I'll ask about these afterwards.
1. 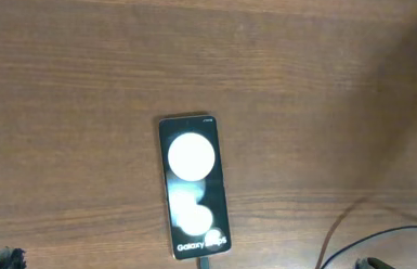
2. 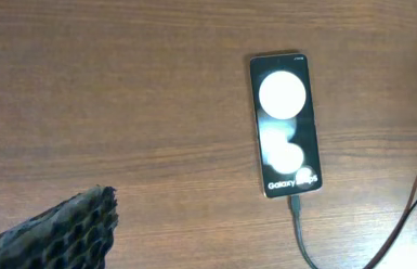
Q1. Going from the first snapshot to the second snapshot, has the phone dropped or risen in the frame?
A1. risen

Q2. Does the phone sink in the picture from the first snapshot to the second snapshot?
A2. no

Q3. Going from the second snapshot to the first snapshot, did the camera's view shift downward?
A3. no

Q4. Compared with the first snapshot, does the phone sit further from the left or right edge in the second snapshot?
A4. left

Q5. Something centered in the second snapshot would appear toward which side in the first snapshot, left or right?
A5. left

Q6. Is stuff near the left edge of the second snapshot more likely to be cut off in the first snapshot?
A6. yes

